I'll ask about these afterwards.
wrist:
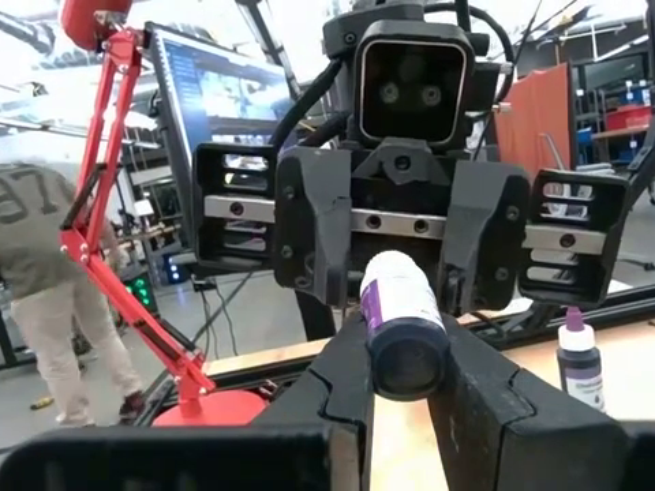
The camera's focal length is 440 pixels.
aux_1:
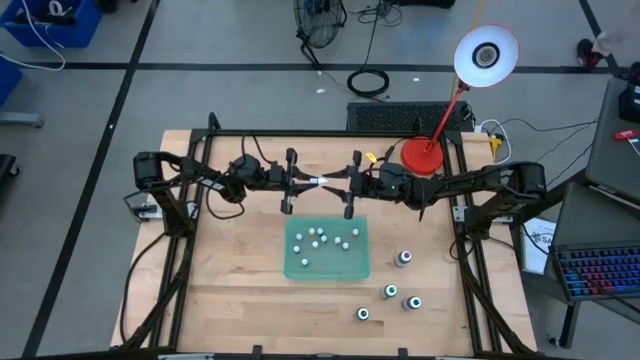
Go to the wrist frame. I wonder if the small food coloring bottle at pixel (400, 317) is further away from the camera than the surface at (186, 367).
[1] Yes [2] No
[2] No
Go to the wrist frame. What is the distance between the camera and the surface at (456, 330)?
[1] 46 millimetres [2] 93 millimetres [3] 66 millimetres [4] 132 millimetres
[2] 93 millimetres
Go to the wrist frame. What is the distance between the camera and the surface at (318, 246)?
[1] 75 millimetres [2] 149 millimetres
[2] 149 millimetres
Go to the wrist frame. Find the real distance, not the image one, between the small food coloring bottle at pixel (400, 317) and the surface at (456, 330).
15 millimetres
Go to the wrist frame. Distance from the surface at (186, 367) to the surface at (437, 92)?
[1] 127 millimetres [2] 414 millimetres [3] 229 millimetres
[2] 414 millimetres
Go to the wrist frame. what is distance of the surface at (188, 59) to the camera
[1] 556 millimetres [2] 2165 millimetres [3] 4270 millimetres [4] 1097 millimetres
[4] 1097 millimetres
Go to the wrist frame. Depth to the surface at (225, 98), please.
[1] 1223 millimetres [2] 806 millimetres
[1] 1223 millimetres
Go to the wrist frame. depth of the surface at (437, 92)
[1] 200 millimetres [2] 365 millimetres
[1] 200 millimetres
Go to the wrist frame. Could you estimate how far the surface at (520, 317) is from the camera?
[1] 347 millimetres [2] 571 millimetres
[2] 571 millimetres
